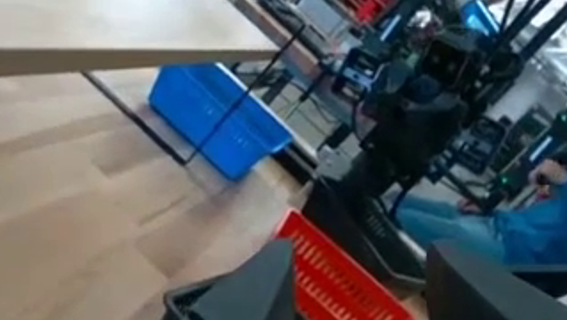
From the lens, pixel 358,173 is about 76.3 cm away.
Comparing how far pixel 36,134 and pixel 89,114 are from the camera, the farther is pixel 89,114.
Taking pixel 71,52 as the reference, pixel 324,219 is farther away by 43.1 cm.
Pixel 452,86 and pixel 64,15 differ in depth, and the closer of them is pixel 64,15.
